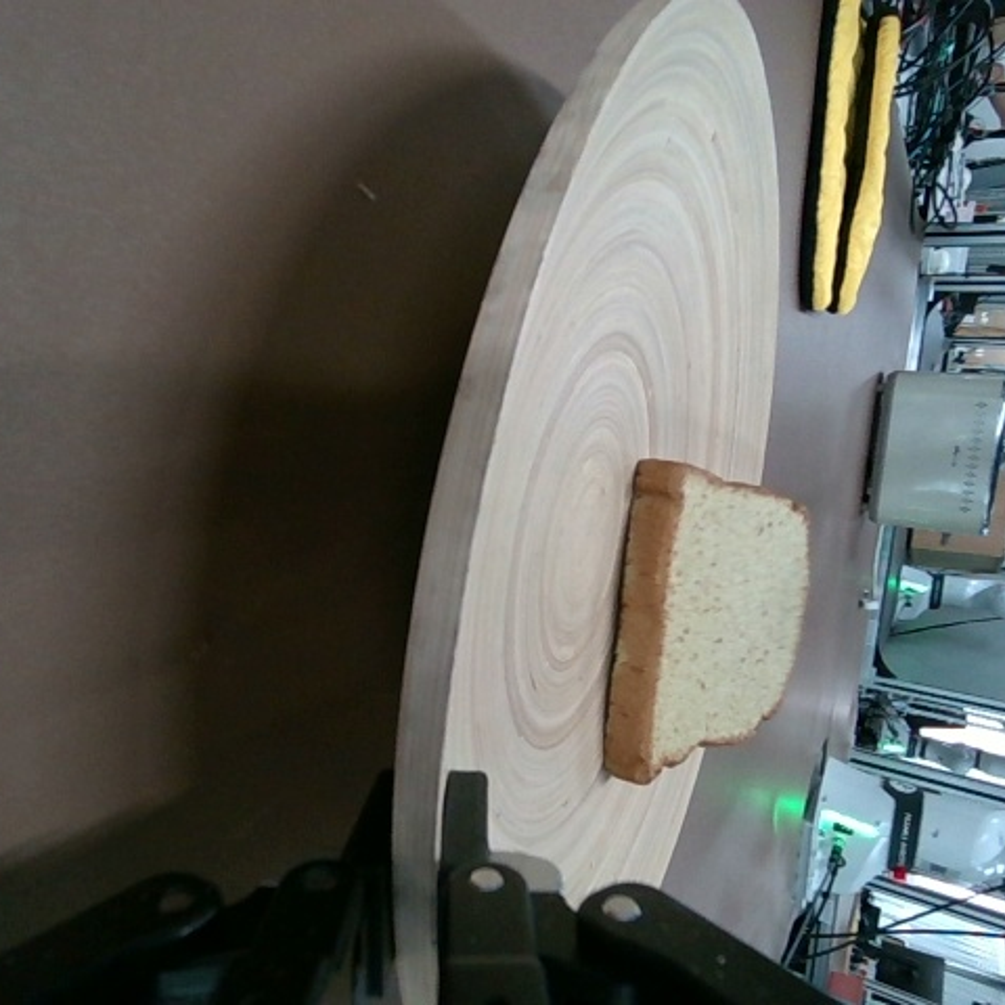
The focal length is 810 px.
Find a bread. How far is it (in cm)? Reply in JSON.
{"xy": [715, 549], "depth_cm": 29.5}
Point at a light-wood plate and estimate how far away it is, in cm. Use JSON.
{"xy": [627, 329], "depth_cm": 24.4}
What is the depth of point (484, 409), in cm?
12.3
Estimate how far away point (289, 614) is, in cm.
17.1
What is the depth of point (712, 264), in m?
0.279
